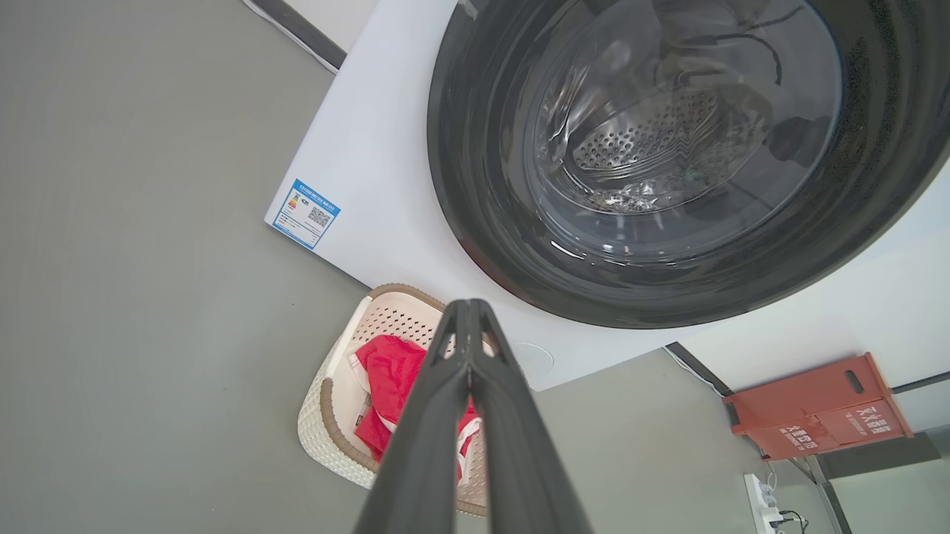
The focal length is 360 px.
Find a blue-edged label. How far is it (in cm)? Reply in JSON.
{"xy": [308, 212], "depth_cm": 52.3}
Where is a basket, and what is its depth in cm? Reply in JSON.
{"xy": [397, 312], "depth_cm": 53.3}
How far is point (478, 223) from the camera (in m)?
0.456
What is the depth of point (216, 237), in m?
0.514
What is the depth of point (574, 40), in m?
0.326
